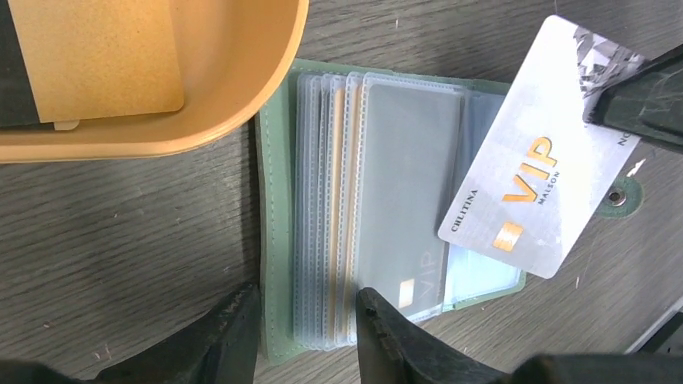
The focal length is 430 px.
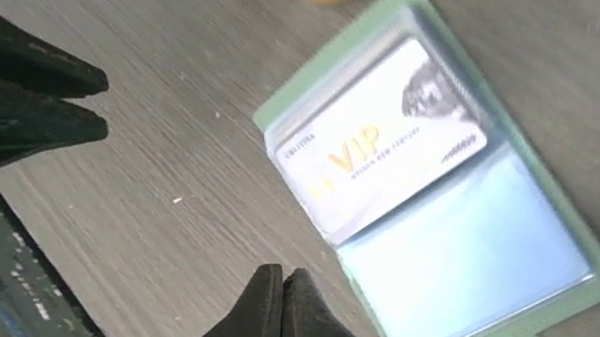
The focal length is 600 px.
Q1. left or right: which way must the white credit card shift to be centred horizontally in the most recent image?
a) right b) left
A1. b)

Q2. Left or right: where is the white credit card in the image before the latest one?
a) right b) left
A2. a)

